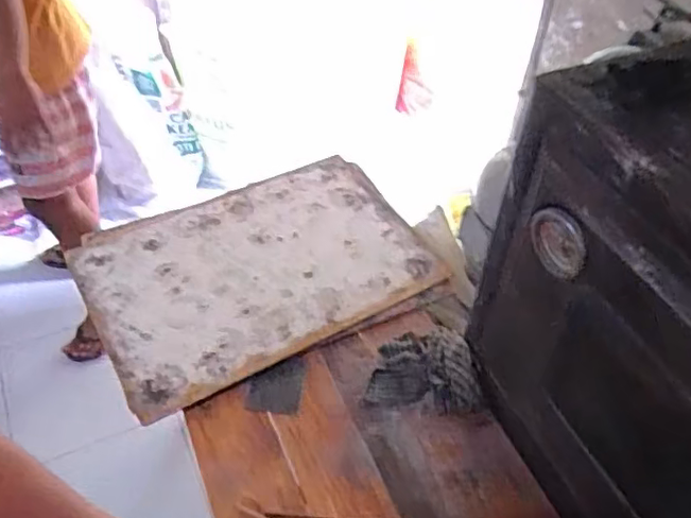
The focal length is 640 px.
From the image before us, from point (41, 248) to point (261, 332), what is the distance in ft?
3.901

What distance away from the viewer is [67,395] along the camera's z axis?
1.744 m

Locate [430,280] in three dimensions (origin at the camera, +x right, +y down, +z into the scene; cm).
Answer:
(15.2, 3.9, 114.4)

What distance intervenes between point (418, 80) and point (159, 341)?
4.924ft

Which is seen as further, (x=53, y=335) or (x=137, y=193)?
(x=137, y=193)

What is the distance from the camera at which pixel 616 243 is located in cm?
63.1

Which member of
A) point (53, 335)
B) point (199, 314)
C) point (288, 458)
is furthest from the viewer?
point (53, 335)

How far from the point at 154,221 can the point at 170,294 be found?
185mm

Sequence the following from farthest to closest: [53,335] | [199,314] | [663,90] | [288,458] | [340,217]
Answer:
[53,335]
[340,217]
[199,314]
[288,458]
[663,90]

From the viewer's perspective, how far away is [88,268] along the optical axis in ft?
3.735

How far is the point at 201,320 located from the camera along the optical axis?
1.091 metres

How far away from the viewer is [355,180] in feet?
4.330

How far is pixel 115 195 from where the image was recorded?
79.21 inches

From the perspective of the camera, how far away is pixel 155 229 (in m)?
1.230

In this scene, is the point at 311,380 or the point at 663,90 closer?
the point at 663,90

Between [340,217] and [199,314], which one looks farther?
[340,217]

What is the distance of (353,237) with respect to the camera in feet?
3.994

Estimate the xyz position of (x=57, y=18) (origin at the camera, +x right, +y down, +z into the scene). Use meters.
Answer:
(-0.573, -0.479, 1.274)

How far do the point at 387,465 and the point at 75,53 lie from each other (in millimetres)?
1032

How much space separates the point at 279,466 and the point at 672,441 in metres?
0.523

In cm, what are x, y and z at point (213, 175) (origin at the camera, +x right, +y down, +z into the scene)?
(-43.0, -27.2, 208.6)

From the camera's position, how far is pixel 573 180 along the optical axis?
0.668 meters

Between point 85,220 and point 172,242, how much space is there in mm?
406
